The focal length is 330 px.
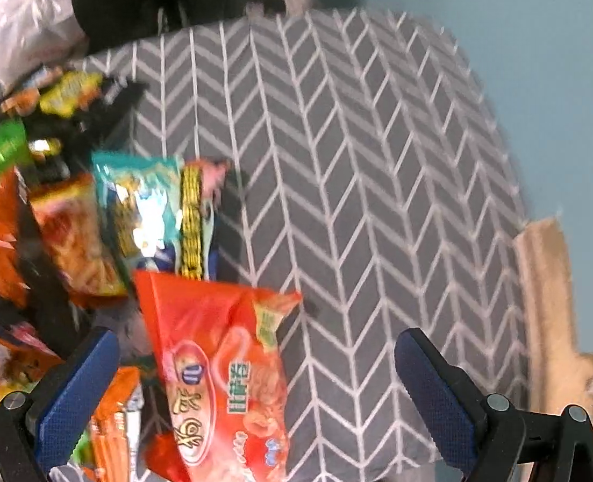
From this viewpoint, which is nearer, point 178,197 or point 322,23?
point 178,197

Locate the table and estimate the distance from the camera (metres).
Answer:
(380, 186), 0.228 metres

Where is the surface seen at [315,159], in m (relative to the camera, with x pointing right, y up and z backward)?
(0.014, 0.057, -0.230)

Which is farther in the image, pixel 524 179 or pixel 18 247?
pixel 524 179

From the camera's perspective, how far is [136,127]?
0.749 feet

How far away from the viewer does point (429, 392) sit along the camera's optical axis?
8.4cm

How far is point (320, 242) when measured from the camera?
218mm

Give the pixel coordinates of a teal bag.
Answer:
(143, 208)

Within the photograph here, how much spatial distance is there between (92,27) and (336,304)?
1.393ft

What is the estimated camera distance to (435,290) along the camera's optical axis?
21.6 centimetres

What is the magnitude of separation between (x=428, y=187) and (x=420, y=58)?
0.127m

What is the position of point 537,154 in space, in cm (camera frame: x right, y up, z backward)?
(22.8, 7.8, -24.2)

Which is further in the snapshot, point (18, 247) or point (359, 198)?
point (359, 198)

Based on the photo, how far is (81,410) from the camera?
7.3 centimetres

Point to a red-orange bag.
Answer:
(227, 380)

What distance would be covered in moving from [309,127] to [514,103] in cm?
20.4

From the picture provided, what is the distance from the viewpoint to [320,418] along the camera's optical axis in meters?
0.195

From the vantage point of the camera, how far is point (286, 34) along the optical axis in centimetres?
25.1

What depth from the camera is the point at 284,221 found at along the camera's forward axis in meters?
0.219

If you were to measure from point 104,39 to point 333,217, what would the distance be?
0.383 m
